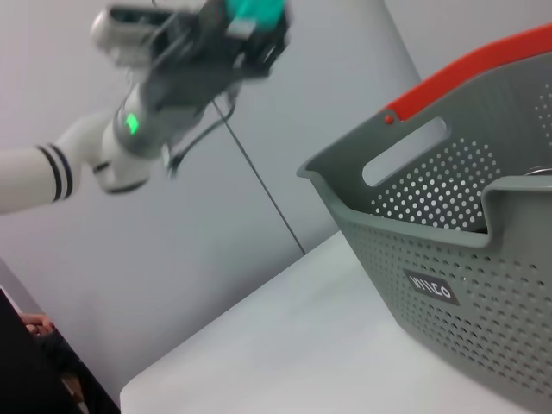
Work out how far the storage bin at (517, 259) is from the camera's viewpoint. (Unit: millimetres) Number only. 260
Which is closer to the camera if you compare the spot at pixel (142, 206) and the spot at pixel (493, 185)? spot at pixel (493, 185)
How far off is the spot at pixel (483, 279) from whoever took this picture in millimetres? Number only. 297
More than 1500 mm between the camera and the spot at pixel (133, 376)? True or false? false
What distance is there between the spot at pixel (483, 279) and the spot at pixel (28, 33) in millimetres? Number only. 720
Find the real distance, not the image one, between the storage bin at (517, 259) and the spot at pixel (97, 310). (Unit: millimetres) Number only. 719
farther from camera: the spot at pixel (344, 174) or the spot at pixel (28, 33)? spot at pixel (28, 33)
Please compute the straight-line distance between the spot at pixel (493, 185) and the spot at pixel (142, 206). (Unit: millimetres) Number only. 679
